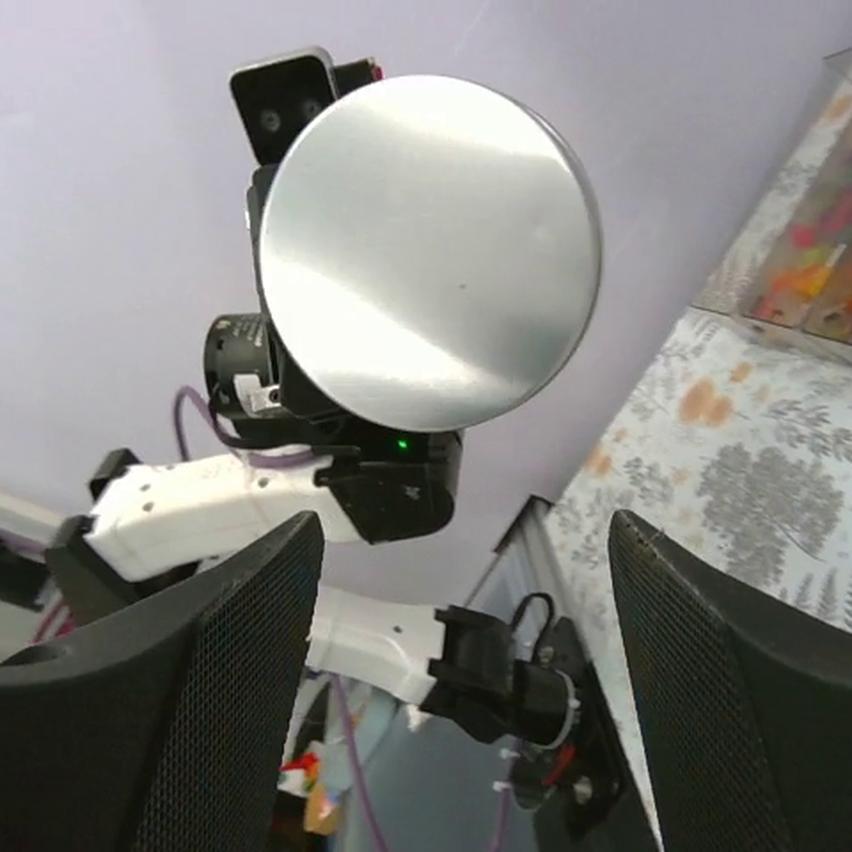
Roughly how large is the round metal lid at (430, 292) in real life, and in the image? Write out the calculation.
Actual size: about 8.3 cm
Edge pixels: (430, 77), (430, 430)
Apparent size = 430 - 77 = 353 px
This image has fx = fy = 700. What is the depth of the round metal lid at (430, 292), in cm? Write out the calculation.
Distance = focal length * actual size / apparent size = 700 * 8.3 / 353 = 16.5 cm
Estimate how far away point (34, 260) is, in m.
0.709
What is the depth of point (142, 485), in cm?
45.2
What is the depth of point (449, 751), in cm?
78.2
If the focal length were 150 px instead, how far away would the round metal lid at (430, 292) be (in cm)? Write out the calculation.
Distance = focal length * actual size / apparent size = 150 * 8.3 / 353 = 3.5 cm
